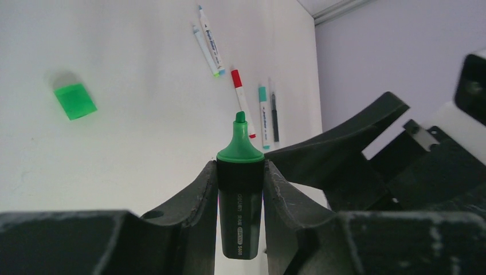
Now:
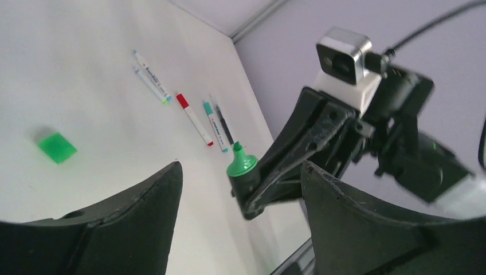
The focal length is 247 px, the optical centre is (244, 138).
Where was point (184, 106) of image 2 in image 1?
[236, 85]
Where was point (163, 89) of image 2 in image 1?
[218, 60]
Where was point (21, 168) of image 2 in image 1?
[27, 115]
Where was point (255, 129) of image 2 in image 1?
[307, 130]
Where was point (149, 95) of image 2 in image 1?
[200, 63]
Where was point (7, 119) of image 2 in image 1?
[28, 53]
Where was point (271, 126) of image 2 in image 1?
[324, 130]
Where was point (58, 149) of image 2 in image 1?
[76, 102]
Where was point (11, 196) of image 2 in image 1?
[6, 145]
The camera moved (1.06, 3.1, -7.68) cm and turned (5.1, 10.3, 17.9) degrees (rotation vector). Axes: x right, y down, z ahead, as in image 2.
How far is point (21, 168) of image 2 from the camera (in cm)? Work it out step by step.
Match in image 1: (27, 115)
Lens distortion: small
Without the rotation = (27, 115) rotated by (-5.1, -10.3, -17.9) degrees = (-61, 225)
Parallax in x = -61 − 21 = -82 px
Pixels from centre = -61 − 244 = -305 px
Depth = (focal length × move right − pixels from centre × move ahead) / parallax = (247 × 1.06 − (-305) × (-7.68)) / (-82) = (261.82 − 2342.4) / (-82) = -2080.58 / (-82) = 25.4 cm
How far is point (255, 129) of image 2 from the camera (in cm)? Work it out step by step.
Match in image 1: (307, 130)
Lens distortion: small
Without the rotation = (307, 130) rotated by (-5.1, -10.3, -17.9) degrees = (260, 140)
Parallax in y = 140 − 129 = 11 px
Pixels from centre = 140 − 138 = 2 px
Depth = (focal length × move down − pixels from centre × move ahead) / parallax = (247 × 3.1 − 2 × (-7.68)) / 11 = (765.7 − (-15.36)) / 11 = 781.06 / 11 = 71.0 cm
